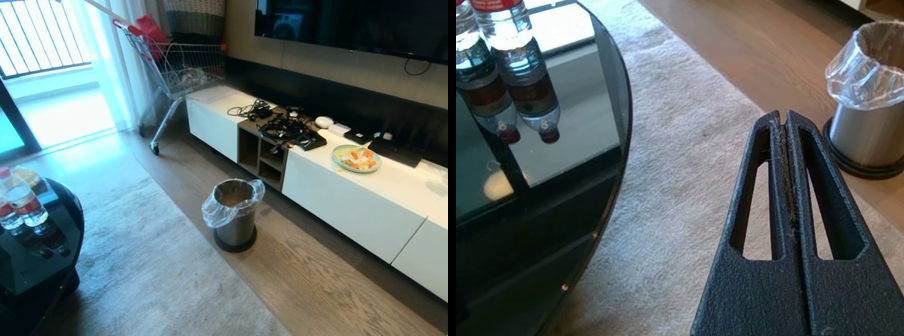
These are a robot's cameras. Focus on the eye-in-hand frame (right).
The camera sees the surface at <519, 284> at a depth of 0.397 m.
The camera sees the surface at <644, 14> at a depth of 1.503 m.
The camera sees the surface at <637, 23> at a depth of 1.466 m.
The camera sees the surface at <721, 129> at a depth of 1.124 m.
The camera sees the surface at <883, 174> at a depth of 0.980 m.
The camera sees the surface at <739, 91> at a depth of 1.217 m.
